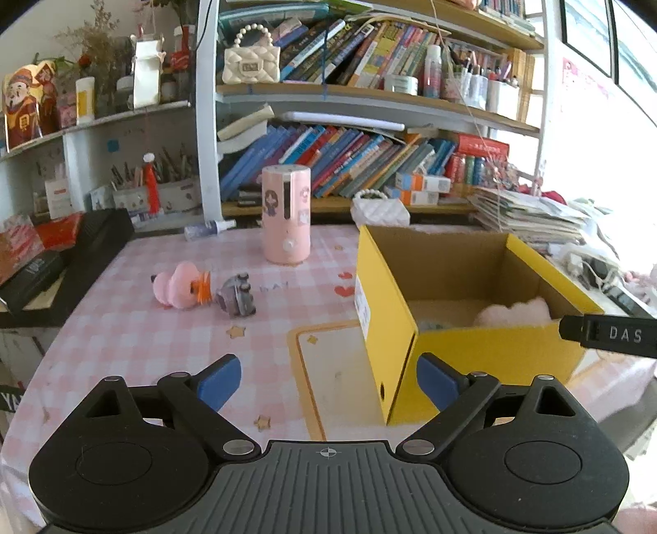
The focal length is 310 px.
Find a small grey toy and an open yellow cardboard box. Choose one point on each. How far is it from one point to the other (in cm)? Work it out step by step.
Small grey toy: pixel (235, 296), depth ~ 39.5 cm
Open yellow cardboard box: pixel (493, 349), depth ~ 22.8 cm
Offset in the image plane ~ 26.5 cm
Depth offset = 39.5 - 22.8 = 16.7 cm
Distance = sqrt(offset in the image plane**2 + depth offset**2) = sqrt(26.5**2 + 16.7**2) = 31.3 cm
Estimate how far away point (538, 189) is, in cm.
80.8
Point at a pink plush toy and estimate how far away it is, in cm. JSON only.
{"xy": [513, 314], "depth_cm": 33.0}
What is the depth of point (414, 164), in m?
0.795
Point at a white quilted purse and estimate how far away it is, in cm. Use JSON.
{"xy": [380, 210], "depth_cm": 69.5}
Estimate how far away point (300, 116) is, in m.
0.640
